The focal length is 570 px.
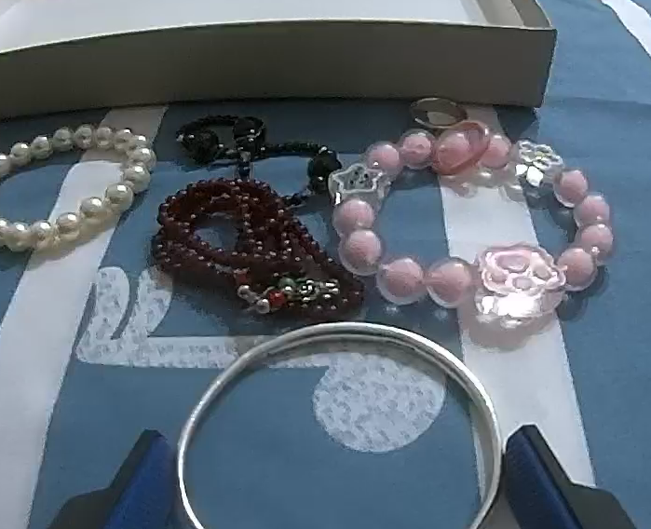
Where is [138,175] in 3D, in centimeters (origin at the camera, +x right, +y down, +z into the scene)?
(-6.2, -3.0, 18.1)

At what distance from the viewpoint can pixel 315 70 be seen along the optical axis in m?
0.205

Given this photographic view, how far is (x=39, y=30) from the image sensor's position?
0.299 metres

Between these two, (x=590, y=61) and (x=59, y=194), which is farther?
(x=590, y=61)

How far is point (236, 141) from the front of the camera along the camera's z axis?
0.190 m

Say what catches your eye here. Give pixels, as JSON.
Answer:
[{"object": "pink bead bracelet", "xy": [475, 231]}, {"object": "thin silver bangle", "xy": [340, 464]}]

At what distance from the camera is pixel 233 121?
0.680ft

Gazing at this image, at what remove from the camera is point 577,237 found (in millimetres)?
158

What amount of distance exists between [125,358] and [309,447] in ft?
0.177

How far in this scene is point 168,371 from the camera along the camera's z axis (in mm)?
138

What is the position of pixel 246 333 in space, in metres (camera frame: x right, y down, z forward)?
(-0.020, 0.018, 0.145)

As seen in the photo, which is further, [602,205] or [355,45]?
[355,45]

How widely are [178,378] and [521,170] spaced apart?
12.5 centimetres

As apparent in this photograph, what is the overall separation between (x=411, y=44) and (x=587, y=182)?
0.260 ft

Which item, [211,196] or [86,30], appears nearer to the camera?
[211,196]

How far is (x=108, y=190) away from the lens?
0.575 ft

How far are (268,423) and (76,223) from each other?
0.299 feet

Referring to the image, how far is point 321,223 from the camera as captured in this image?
17.1 centimetres
